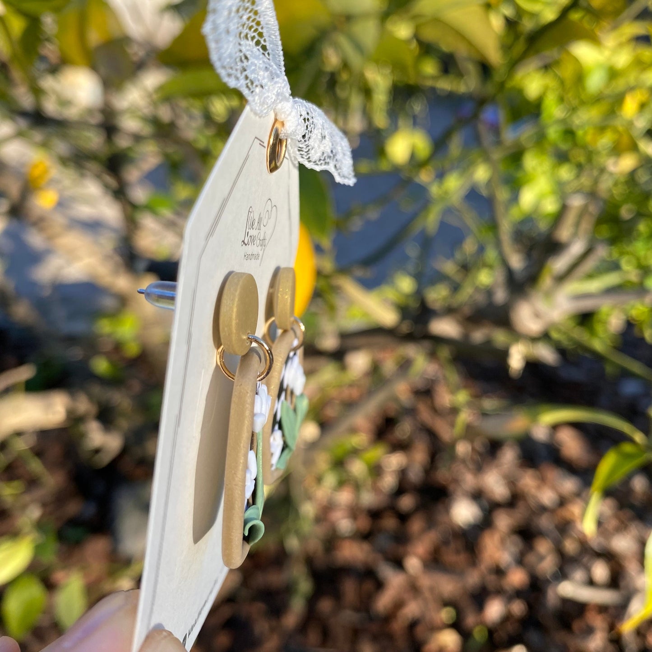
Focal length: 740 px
Q1. Which is farther from the spot the photo was taken from, the white lily flower at x=250, y=476 or the green clay leaf at x=289, y=425?
A1. green clay leaf

Q2. Longest visible extent of the polymer clay earring at x=244, y=415 in inches?
A2. 2.0

Q3. What's the spatial distance between the polymer clay earring at x=244, y=415 and the white lily flower at x=250, y=476 in inches?
A3. 0.6

